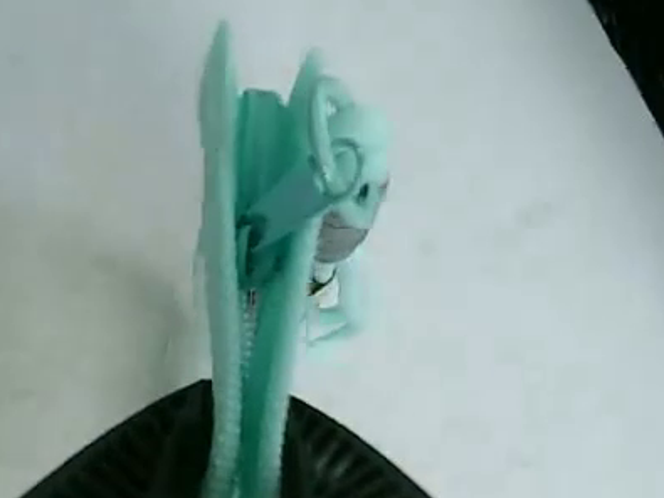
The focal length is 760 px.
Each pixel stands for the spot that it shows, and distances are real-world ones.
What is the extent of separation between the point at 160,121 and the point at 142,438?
0.849 ft

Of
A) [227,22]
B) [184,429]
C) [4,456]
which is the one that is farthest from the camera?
[227,22]

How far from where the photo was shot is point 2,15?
330 millimetres

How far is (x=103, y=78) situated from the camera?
1.123 feet

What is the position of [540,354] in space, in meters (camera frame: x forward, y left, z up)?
(0.408, -0.109, -0.056)

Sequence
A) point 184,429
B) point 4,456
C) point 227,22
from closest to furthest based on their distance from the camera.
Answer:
point 184,429
point 4,456
point 227,22

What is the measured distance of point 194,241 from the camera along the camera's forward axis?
34.3cm

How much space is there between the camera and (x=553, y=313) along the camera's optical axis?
1.367ft

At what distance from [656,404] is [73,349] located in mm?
315

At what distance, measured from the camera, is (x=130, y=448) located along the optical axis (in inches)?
4.25

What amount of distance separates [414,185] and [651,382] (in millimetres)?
175

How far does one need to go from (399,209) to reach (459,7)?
12.6 centimetres

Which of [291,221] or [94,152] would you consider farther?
[94,152]

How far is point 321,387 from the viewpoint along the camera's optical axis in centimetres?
35.4

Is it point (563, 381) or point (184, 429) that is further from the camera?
point (563, 381)

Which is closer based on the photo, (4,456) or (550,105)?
(4,456)

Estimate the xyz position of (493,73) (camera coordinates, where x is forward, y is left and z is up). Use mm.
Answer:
(433, -88, 97)

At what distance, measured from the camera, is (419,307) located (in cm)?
38.4

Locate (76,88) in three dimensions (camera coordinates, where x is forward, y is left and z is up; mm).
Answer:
(336, 115, 72)

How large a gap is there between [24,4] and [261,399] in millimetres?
285

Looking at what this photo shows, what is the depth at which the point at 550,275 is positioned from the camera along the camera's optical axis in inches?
16.58

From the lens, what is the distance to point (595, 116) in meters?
0.456

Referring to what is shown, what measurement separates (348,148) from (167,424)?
0.053 meters
